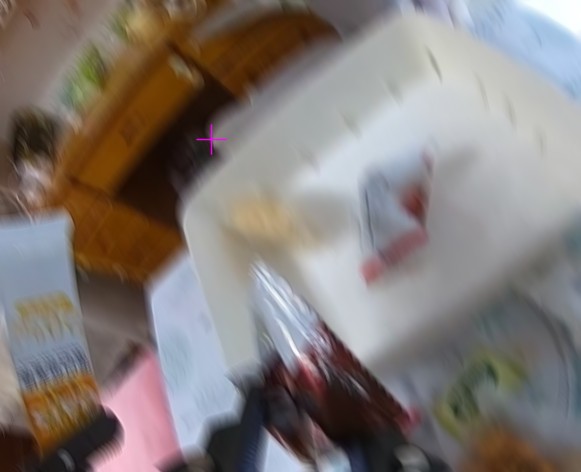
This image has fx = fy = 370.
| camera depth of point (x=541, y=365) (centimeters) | 20 |
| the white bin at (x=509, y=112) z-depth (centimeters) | 26 |
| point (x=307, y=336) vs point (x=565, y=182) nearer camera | point (x=307, y=336) |
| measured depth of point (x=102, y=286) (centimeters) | 130 |
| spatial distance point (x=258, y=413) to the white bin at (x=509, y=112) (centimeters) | 31 |
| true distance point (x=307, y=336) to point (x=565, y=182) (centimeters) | 27 |
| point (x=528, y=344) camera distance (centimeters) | 22 |
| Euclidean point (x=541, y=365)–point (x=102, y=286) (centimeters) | 144 |
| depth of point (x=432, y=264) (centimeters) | 28 |
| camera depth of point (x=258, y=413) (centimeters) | 9 |
